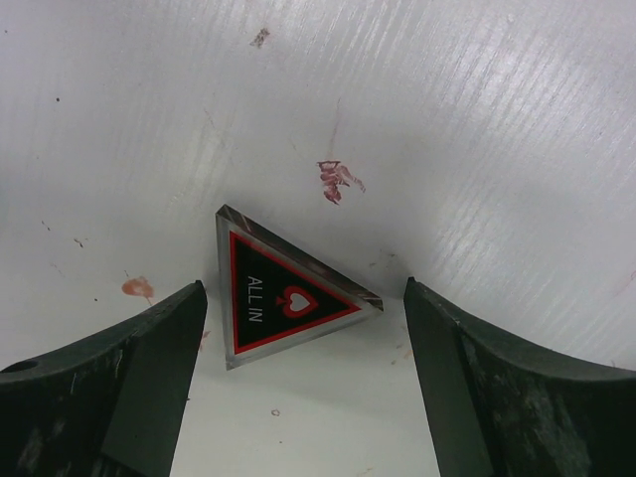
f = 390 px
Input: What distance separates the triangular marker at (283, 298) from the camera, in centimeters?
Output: About 14.8 cm.
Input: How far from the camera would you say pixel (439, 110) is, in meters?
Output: About 0.121 m.
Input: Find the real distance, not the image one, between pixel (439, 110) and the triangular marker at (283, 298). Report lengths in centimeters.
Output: About 8.5 cm.
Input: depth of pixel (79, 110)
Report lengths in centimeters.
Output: About 12.8 cm.
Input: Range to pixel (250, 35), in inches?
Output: About 4.5 in.
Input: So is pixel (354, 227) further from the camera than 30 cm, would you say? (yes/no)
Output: No.
